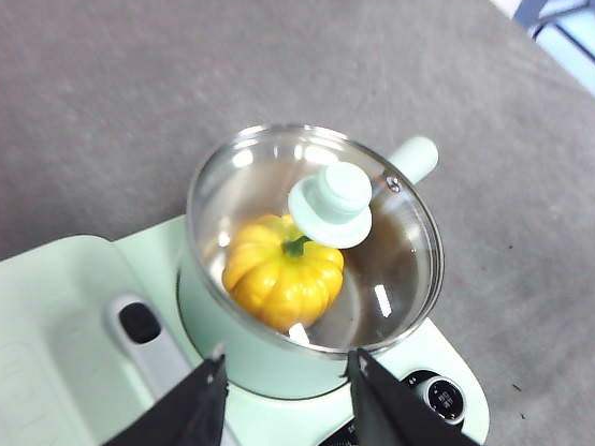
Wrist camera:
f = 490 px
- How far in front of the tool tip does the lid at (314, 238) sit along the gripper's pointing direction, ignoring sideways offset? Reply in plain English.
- The forward distance from the fingertips along the gripper's pointing direction to the lid at (314, 238) is 14.2 cm.
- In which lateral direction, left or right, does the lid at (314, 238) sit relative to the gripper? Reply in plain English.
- With respect to the fingers, the lid at (314, 238) is located on the right.
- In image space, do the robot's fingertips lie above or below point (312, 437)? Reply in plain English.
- In the photo, the robot's fingertips are above point (312, 437).
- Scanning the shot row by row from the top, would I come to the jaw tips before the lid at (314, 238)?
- No.
